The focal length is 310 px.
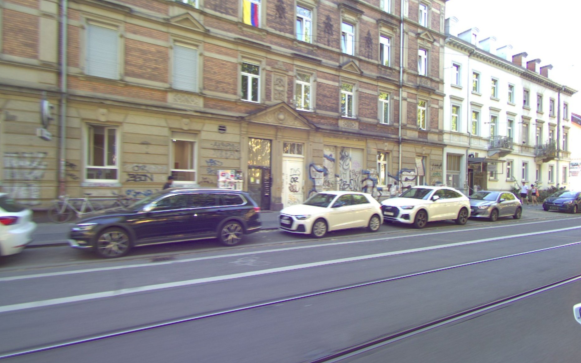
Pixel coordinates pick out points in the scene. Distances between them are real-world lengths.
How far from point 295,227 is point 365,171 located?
10.9 meters

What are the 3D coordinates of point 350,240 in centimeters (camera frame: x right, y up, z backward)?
(174, -163, -881)

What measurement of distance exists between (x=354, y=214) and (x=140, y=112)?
9.59 metres

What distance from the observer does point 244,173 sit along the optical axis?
15.3 meters

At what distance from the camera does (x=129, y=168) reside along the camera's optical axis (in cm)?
1266

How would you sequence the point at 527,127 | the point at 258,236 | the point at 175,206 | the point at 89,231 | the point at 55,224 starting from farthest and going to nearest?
the point at 527,127 > the point at 55,224 > the point at 258,236 > the point at 175,206 > the point at 89,231

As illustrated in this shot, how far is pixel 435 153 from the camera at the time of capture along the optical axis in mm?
22796

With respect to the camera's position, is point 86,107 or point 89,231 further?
point 86,107

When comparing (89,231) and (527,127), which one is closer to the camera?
(89,231)

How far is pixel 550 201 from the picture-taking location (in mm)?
20703

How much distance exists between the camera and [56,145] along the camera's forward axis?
11.4 meters

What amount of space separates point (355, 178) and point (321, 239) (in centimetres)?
1091

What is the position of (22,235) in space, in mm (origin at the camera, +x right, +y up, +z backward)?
(-5572, -1069, -6382)

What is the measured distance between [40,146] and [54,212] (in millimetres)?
2306

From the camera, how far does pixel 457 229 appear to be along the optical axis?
37.0 ft

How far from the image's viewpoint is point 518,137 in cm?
2981

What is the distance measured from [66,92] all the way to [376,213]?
12.2 meters

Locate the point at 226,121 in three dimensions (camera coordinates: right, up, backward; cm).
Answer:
(-309, 275, -1475)

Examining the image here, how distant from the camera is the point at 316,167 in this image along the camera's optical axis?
688 inches

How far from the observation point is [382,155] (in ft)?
69.0

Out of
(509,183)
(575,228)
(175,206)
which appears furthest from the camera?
(509,183)

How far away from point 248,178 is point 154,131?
15.8 feet

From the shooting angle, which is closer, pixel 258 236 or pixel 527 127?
pixel 258 236
